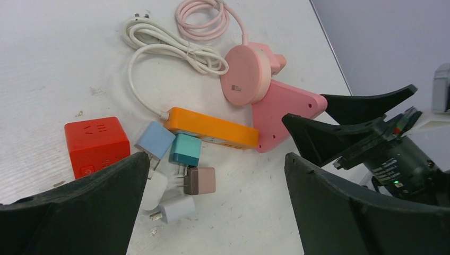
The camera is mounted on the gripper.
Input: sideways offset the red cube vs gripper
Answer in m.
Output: 0.136 m left
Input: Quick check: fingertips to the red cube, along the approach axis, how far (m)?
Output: 0.071 m
